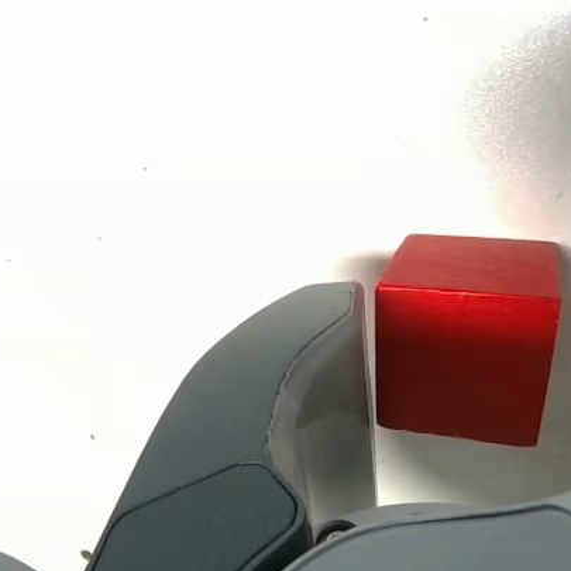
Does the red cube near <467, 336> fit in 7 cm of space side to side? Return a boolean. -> true
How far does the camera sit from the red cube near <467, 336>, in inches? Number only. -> 4.8
